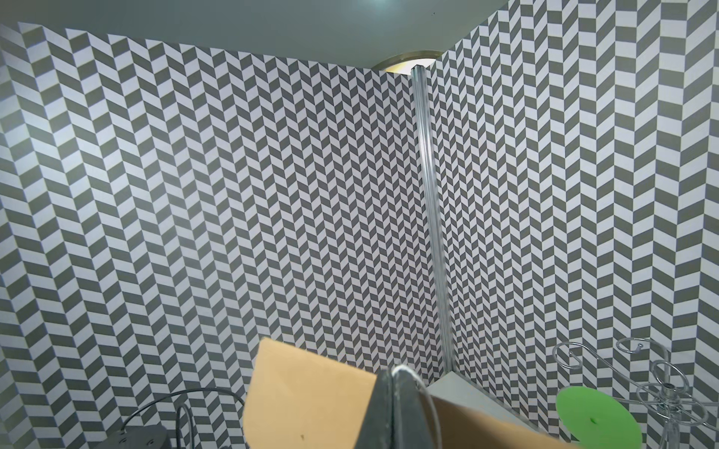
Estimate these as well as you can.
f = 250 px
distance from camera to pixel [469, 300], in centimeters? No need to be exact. 79
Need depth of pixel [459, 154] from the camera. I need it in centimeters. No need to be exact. 73
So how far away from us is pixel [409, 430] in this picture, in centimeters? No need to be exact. 6
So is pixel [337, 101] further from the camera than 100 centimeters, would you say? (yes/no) no
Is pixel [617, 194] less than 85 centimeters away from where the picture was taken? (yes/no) yes
